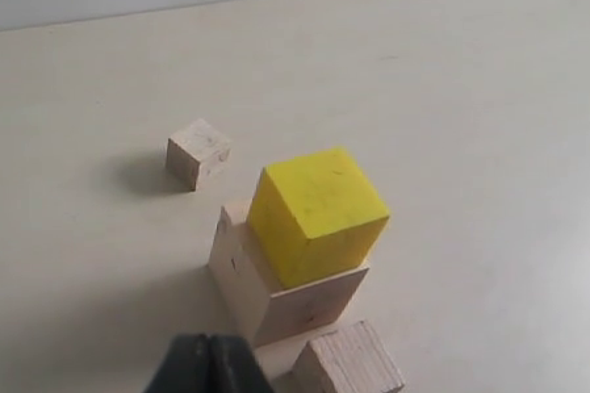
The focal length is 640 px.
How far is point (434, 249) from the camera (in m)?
0.564
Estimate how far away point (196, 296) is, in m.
0.502
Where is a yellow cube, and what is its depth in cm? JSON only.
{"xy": [317, 214], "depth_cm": 39.2}
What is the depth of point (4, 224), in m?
0.520
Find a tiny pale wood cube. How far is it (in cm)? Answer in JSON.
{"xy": [346, 372], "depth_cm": 41.8}
